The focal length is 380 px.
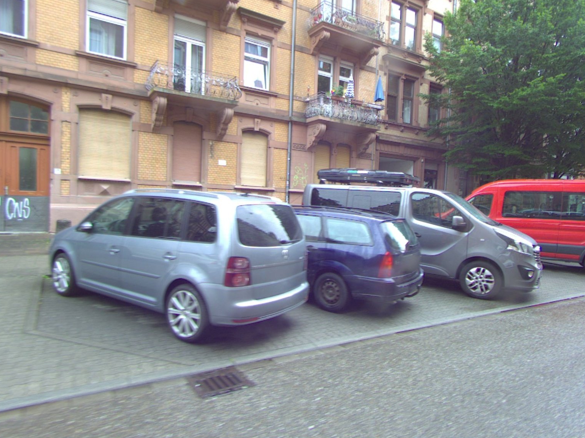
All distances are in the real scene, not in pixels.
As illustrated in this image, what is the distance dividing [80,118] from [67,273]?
8.29m

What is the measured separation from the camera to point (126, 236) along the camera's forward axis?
185 inches

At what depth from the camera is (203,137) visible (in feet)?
45.5

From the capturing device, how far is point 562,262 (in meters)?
11.4

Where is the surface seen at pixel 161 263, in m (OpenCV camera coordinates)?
(-1.51, 0.49, 4.31)

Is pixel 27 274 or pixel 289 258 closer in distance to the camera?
pixel 289 258

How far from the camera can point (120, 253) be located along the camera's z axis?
473 cm

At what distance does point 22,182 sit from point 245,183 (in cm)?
741

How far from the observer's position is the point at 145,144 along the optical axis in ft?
42.2

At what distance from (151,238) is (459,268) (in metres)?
5.52

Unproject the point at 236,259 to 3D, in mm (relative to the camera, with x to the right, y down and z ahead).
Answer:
(-603, 417, 4037)

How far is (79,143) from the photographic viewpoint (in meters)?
12.0

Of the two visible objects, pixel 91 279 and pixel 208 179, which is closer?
pixel 91 279

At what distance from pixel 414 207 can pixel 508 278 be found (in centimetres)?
203

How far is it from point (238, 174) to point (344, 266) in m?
10.2

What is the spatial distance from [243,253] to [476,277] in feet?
16.2

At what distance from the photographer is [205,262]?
4020mm

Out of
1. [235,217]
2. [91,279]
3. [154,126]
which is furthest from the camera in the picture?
[154,126]

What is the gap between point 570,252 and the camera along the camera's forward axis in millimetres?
10219

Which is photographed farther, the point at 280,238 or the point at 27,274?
the point at 27,274

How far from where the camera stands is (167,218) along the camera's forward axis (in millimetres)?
4547

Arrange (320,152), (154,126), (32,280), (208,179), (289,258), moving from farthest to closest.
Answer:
(320,152) → (208,179) → (154,126) → (32,280) → (289,258)

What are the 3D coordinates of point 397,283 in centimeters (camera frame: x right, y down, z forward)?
(148, 88, 536)
